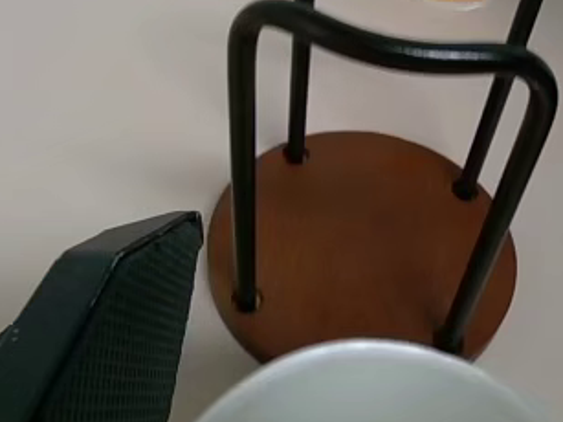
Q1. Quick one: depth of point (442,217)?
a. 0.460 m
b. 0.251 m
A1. b

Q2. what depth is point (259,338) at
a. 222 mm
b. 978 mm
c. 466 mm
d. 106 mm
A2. a

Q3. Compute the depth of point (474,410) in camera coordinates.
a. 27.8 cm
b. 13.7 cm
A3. b

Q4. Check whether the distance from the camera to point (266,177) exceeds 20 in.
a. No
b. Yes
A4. a

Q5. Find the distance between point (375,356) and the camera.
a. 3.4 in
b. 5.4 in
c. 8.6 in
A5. b

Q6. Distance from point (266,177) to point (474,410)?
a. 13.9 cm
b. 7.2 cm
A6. a

